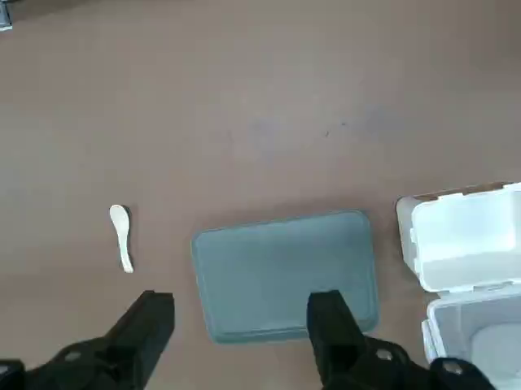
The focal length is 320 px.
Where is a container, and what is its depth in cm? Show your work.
Pixel: (259, 271)
Edges: (199, 288), (373, 268)
Size in pixels = sqrt((373 - 199)^2 + (288 - 268)^2) = 175 px
True size ≈ 34.9 cm
Distance = focal length * true size / size in pixels = 320 * 34.9 / 175 = 63.8 cm
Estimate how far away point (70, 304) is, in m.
0.691
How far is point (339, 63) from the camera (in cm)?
56.5
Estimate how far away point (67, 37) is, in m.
0.606
